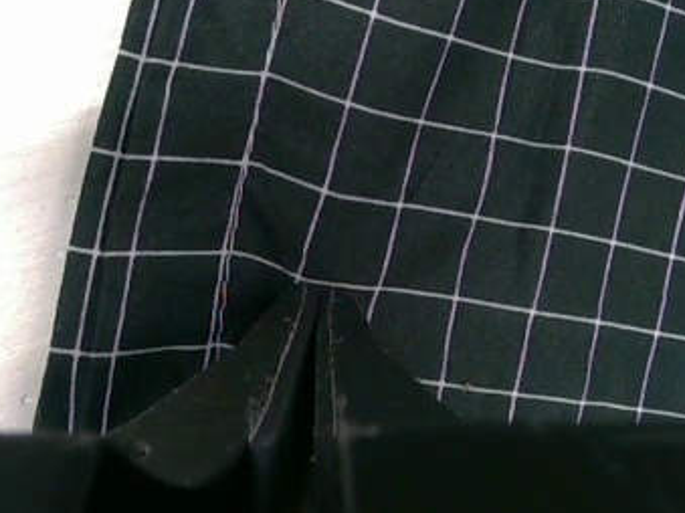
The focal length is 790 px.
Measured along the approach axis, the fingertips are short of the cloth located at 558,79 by 38 millimeters.
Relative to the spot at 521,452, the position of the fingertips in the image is higher.
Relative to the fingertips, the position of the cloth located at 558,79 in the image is higher.
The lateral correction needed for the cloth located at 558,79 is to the right.
